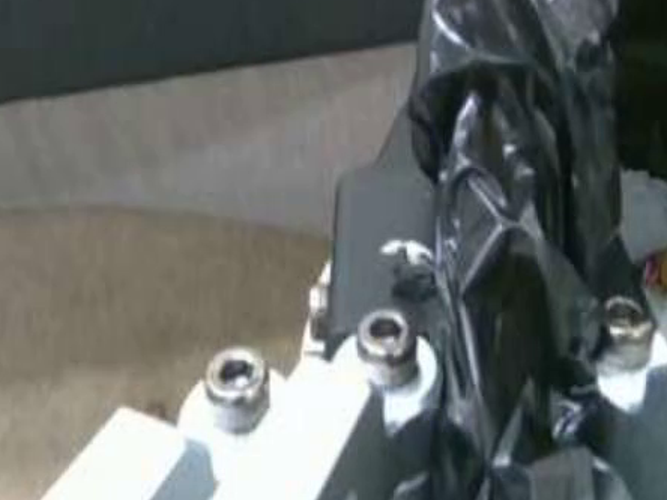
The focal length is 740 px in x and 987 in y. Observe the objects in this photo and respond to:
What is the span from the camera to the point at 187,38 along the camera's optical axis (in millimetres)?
404

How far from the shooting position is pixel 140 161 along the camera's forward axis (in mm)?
606

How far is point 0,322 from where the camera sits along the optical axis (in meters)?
0.613

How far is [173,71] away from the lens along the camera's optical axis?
424 mm

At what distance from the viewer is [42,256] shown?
2.117ft

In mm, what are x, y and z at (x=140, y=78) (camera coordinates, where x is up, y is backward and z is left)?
(75, -426, 113)

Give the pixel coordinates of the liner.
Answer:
(517, 111)

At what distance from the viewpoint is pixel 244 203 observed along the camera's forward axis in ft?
2.001

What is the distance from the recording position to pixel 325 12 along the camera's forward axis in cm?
39.5

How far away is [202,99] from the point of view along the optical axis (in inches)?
21.18

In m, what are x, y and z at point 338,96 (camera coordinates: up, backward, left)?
(0.078, -0.491, -0.003)

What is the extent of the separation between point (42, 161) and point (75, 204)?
0.047 m
